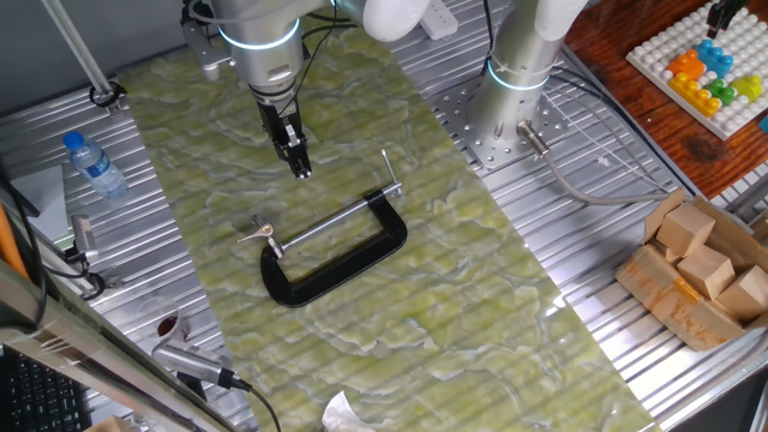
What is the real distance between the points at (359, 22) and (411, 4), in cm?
6.3
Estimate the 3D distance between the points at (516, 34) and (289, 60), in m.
0.463
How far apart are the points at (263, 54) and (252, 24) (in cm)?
5.1
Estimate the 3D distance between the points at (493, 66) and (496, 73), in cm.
1.5
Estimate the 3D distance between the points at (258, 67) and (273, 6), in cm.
9.6
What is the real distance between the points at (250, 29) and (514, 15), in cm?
52.0
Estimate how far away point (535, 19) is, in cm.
93.2
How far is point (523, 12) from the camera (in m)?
0.944
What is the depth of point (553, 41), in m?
0.984
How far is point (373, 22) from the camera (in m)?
0.626
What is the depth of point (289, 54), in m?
0.713
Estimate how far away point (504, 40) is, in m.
1.019
